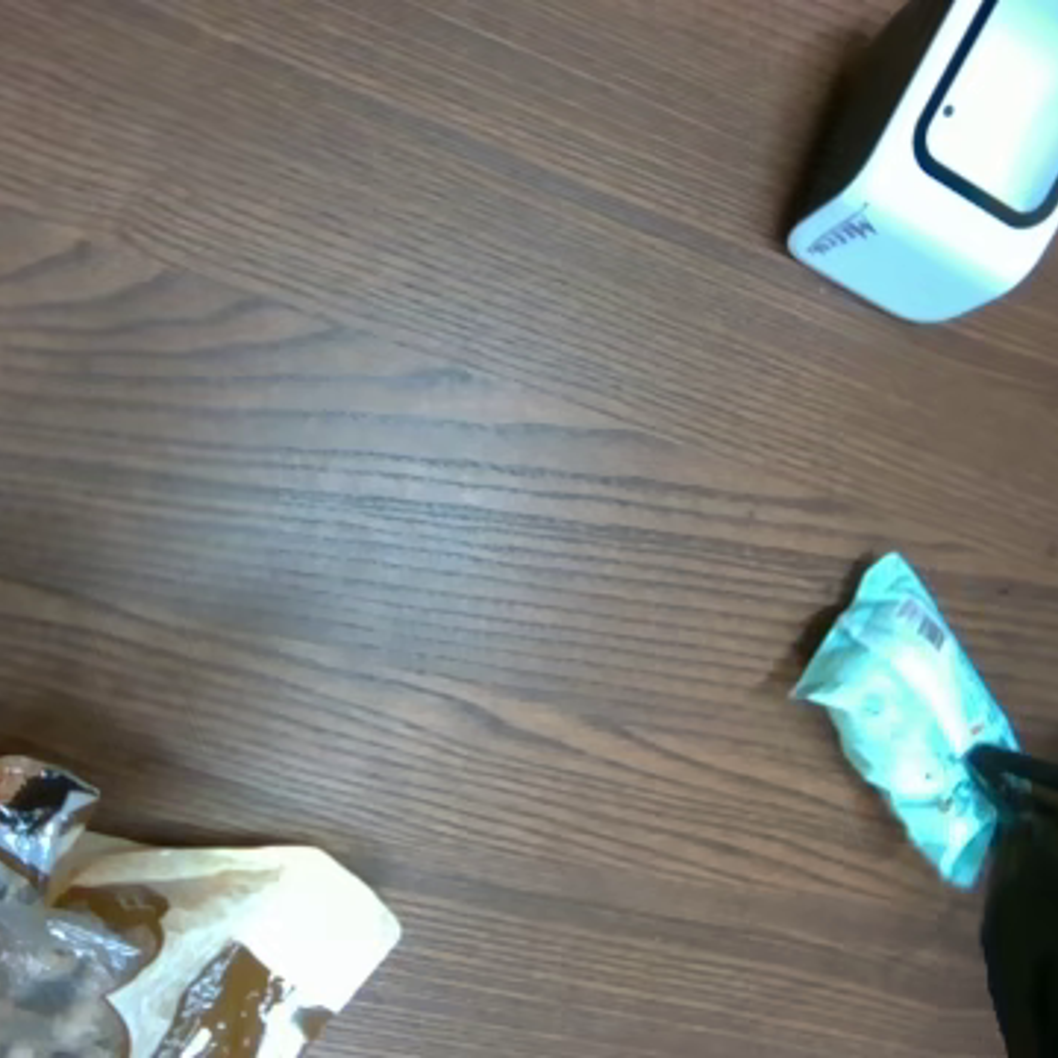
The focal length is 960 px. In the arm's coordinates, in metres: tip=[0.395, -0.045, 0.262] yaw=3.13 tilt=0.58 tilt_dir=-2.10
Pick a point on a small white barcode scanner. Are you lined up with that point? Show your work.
Small white barcode scanner: pixel (991, 83)
Going straight down, the gripper lands at: (243, 645)
Gap right in the image ≈ 0.268 m
Gap up in the image ≈ 0.218 m
Image right, in the arm's axes = (cos(yaw), sin(yaw)) = (cos(3.13), sin(3.13)) = (-1.000, 0.012)
Image up, in the arm's axes = (-sin(yaw), cos(yaw)) = (-0.012, -1.000)
Move = gap right * image right + gap up * image up = 0.268 * (-1.000, 0.012) + 0.218 * (-0.012, -1.000) = (-0.271, -0.215) m
New position = tip + move = (0.395, -0.045) + (-0.271, -0.215) = (0.124, -0.260) m
Distance to move = sqrt((-0.271)^2 + (-0.215)^2) = 0.346 m
Lined up (within 0.02 m)? 0.346 >= 0.02, so no
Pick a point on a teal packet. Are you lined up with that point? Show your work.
Teal packet: pixel (889, 677)
Going straight down, the gripper lands at: (243, 645)
Gap right in the image ≈ 0.260 m
Gap up in the image ≈ -0.014 m
Image right, in the arm's axes = (cos(yaw), sin(yaw)) = (cos(3.13), sin(3.13)) = (-1.000, 0.012)
Image up, in the arm's axes = (-sin(yaw), cos(yaw)) = (-0.012, -1.000)
Move = gap right * image right + gap up * image up = 0.260 * (-1.000, 0.012) + (-0.014) * (-0.012, -1.000) = (-0.260, 0.017) m
New position = tip + move = (0.395, -0.045) + (-0.260, 0.017) = (0.135, -0.028) m
Distance to move = sqrt((-0.260)^2 + 0.017^2) = 0.261 m
Lined up (within 0.02 m)? 0.261 >= 0.02, so no
